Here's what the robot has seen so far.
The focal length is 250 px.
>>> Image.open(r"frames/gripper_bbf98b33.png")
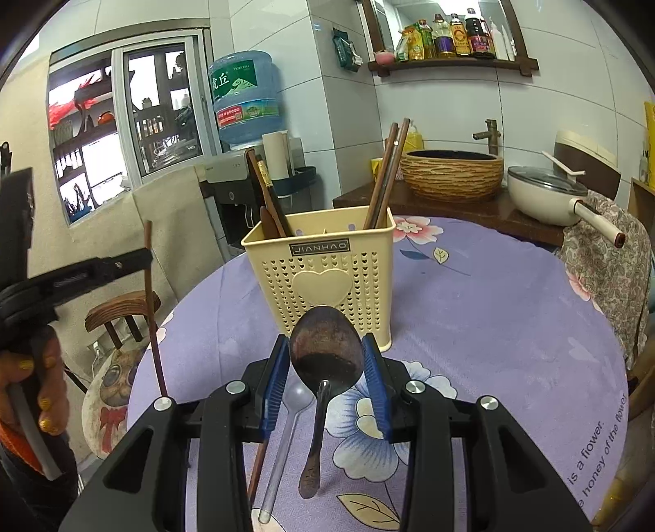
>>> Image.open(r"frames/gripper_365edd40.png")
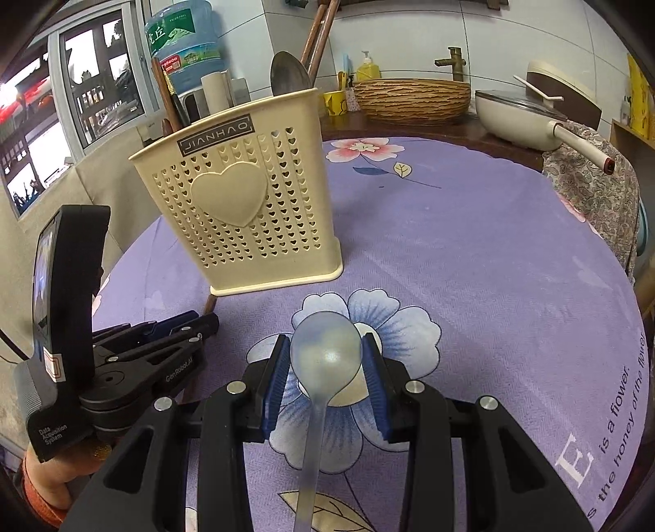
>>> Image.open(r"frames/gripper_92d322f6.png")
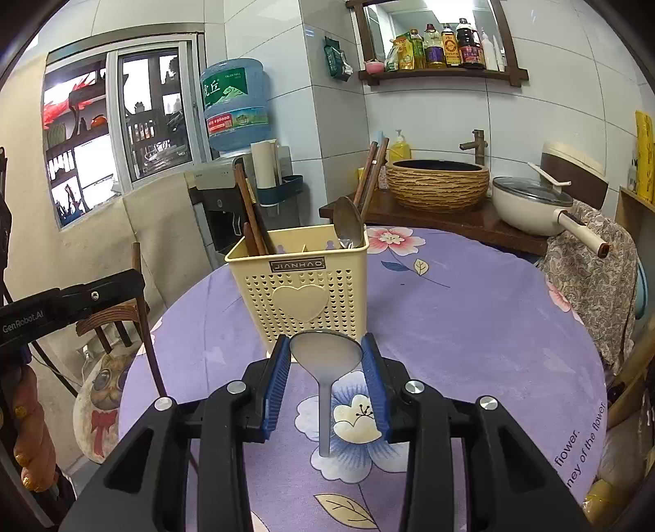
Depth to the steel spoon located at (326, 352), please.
approx. 123 mm
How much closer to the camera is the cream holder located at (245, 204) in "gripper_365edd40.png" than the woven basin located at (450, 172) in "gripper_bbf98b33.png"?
457 mm
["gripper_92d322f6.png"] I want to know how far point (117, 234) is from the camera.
approx. 722 mm
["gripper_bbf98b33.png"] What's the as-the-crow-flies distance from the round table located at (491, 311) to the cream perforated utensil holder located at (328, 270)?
approx. 242 mm
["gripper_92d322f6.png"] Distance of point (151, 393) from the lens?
approx. 267 mm
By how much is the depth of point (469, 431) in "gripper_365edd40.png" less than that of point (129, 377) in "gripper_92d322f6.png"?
229 mm
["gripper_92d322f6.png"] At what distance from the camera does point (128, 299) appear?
approx. 123 mm
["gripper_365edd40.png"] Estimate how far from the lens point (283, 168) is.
approx. 149 mm
